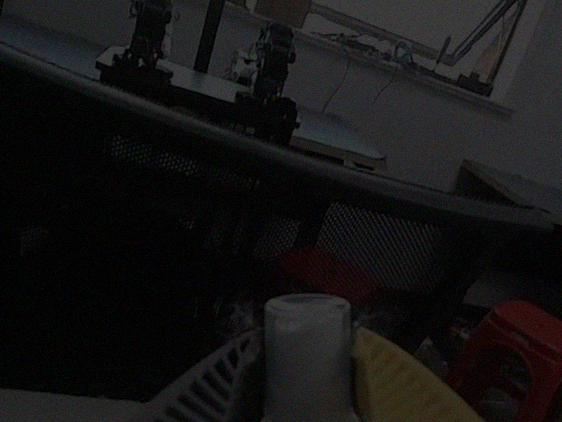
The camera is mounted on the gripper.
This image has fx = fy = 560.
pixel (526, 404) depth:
1.6 metres
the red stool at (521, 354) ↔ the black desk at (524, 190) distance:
0.8 metres
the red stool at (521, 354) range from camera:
1.6 metres
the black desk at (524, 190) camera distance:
2.1 metres
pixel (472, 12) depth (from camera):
2.3 metres
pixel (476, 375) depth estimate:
1.7 metres
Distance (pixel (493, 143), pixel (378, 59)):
0.6 metres
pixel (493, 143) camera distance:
2.3 metres
